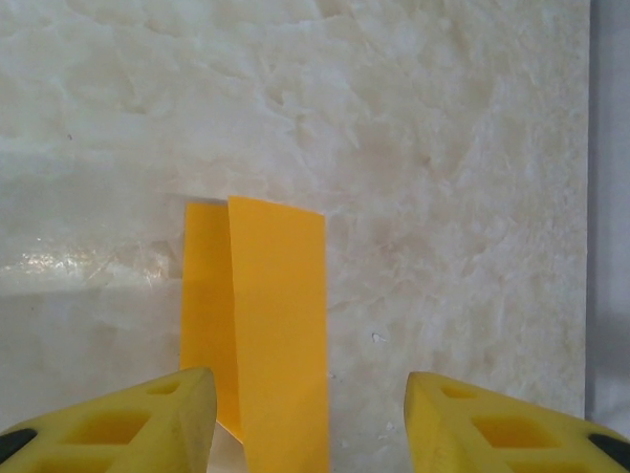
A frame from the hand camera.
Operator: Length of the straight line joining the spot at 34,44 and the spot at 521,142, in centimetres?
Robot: 45.8cm.
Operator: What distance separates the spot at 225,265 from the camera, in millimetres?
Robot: 213mm.
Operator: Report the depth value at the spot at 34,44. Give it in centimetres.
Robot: 17.6cm.
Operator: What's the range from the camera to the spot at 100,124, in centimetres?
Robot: 19.2cm.
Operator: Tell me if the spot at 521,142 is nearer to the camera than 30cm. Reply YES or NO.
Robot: NO.
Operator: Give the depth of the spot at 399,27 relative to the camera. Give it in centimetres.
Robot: 33.1cm.
